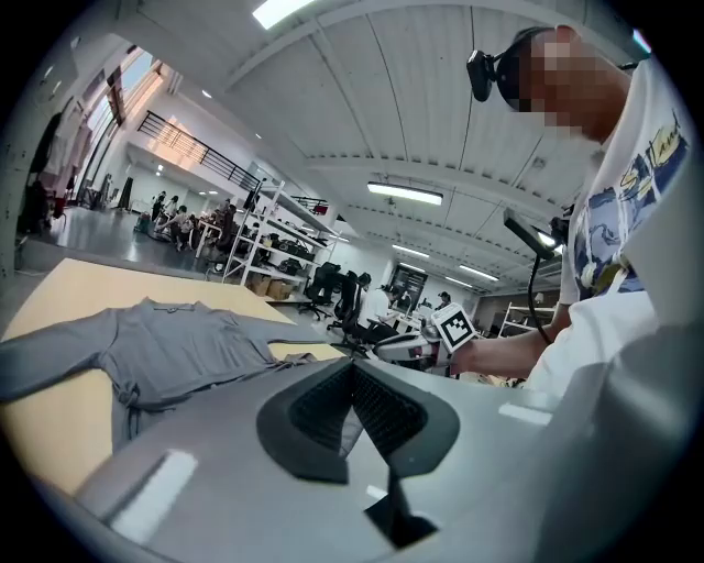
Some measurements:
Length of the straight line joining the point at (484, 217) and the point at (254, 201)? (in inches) My estimate is 154.3 inches.
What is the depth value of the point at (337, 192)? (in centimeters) Roughly 387.3 centimeters from the viewpoint.
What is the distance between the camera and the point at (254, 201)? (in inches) Its depth is about 92.8 inches.
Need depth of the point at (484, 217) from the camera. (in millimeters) Depth: 2345 millimeters.
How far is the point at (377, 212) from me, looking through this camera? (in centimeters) Close to 409.1 centimeters.
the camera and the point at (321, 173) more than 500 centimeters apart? no
